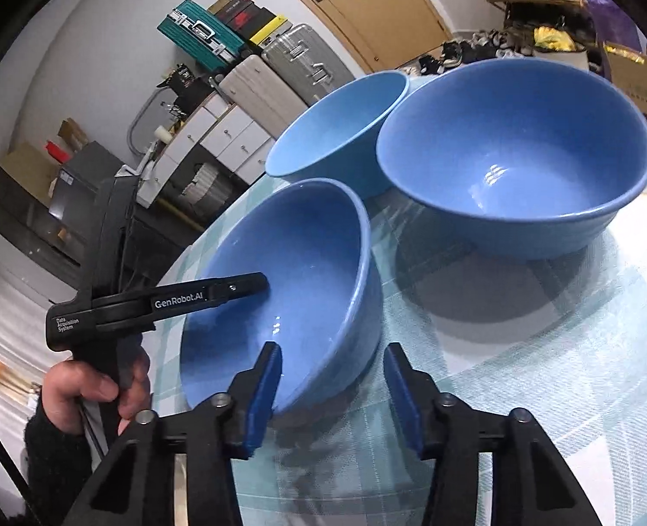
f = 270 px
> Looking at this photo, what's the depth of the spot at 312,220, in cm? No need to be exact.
19 centimeters
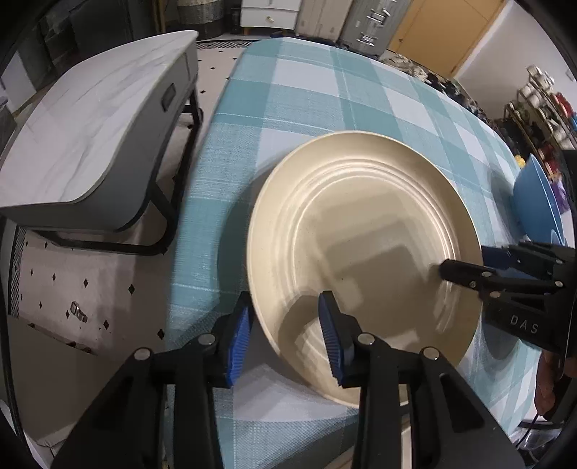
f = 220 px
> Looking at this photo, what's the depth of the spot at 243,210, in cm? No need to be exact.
15 centimeters
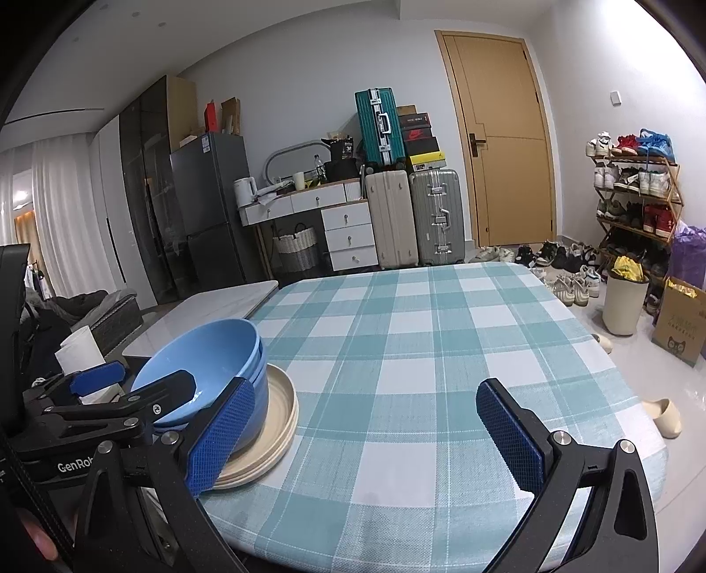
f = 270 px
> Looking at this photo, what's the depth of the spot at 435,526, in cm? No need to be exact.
16 centimeters
